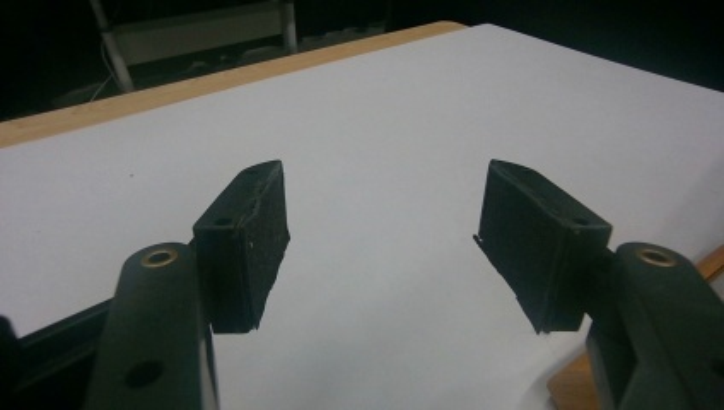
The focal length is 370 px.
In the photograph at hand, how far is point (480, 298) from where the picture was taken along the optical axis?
20.5 cm

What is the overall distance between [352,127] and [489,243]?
25.0 cm

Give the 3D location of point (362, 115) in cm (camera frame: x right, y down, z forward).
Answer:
(0.1, -8.7, 35.7)

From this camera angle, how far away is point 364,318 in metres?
0.192

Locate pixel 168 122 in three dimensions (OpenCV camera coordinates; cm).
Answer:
(-17.5, -7.5, 33.3)

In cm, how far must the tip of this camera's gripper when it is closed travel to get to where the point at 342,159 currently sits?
19.4

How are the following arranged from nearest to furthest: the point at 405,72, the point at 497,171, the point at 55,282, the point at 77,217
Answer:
the point at 497,171, the point at 55,282, the point at 77,217, the point at 405,72

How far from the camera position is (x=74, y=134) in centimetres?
31.2

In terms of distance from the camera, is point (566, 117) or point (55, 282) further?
point (566, 117)

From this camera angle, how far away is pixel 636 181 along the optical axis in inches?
11.59

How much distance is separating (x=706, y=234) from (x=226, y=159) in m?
0.350

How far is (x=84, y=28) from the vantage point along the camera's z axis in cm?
135.8

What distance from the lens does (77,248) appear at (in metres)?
0.219

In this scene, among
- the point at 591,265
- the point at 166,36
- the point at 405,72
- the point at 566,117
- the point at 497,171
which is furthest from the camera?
the point at 166,36

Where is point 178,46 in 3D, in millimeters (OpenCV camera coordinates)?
(-763, -657, 1528)

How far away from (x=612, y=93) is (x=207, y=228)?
0.491 metres

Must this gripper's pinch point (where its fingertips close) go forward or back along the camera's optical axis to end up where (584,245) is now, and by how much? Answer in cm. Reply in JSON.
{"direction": "back", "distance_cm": 3.3}

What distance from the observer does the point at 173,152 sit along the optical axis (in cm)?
29.7

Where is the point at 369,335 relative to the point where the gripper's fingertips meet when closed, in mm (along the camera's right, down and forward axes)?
(-1, 70, 77)

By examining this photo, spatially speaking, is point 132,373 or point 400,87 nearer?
point 132,373

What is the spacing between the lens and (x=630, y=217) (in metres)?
0.261

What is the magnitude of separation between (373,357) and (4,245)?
8.94 inches

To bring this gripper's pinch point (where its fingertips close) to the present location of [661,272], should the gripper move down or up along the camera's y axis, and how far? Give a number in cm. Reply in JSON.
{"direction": "down", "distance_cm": 1.7}

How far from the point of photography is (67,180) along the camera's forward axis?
0.266m

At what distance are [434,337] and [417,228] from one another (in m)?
0.078

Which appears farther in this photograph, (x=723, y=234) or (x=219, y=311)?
(x=723, y=234)

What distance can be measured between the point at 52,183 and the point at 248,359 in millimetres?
209
